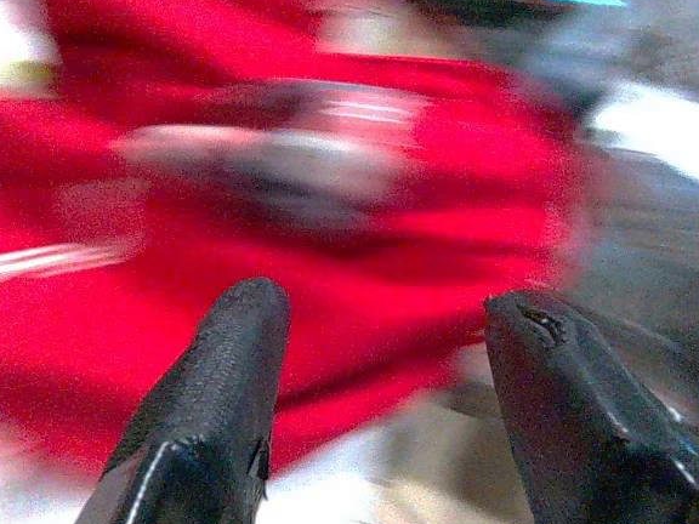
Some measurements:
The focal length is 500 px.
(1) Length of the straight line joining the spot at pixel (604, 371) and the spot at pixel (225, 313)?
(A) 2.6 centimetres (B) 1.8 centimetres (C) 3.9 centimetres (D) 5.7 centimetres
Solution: (D)
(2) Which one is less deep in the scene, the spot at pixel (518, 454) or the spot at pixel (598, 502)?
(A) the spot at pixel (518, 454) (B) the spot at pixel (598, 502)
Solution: (B)
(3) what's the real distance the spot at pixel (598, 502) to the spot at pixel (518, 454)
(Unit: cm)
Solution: 2.2 centimetres
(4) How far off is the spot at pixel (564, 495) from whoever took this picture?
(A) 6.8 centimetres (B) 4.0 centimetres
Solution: (A)
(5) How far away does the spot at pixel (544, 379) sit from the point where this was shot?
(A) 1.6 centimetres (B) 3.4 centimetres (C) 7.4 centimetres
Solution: (C)
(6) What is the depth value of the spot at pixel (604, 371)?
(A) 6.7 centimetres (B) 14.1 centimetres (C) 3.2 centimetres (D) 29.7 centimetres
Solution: (A)
